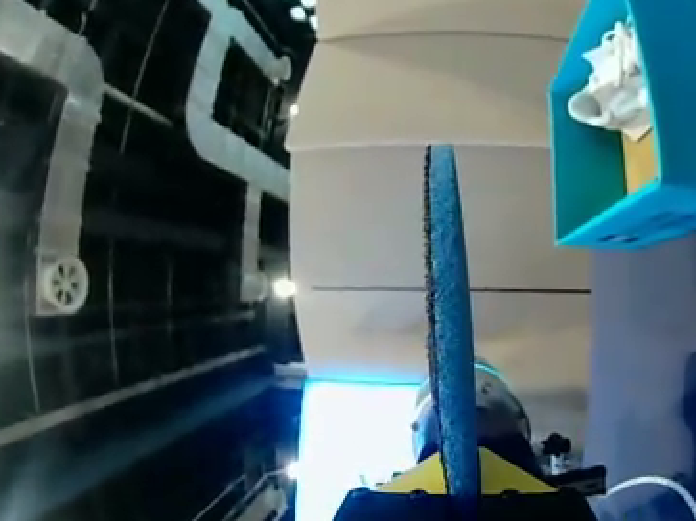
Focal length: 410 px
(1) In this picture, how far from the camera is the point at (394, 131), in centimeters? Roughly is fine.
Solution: 178 cm
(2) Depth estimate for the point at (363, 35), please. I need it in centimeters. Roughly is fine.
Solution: 204 cm
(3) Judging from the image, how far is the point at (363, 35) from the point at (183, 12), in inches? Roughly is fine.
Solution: 125 in
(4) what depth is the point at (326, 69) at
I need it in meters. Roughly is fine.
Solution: 2.01 m
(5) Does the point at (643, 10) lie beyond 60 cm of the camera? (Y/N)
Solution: N
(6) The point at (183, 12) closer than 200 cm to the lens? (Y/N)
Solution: N
